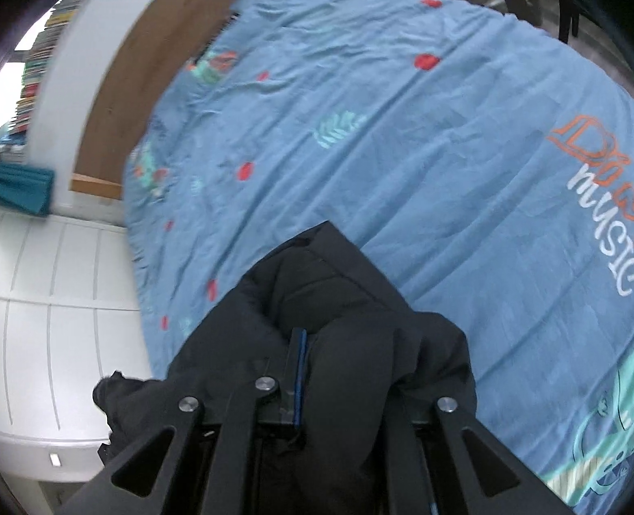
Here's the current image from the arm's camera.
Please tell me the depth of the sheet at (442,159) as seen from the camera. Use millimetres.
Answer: ~237 mm
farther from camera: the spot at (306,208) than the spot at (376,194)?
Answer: yes
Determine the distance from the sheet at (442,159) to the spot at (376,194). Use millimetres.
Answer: ~89 mm
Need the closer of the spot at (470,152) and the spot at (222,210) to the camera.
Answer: the spot at (470,152)
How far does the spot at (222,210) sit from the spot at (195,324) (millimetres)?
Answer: ~262 mm
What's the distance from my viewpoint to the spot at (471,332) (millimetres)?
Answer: ~196 mm
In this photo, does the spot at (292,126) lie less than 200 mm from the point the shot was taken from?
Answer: no
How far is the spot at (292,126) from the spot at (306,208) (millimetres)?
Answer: ~168 mm
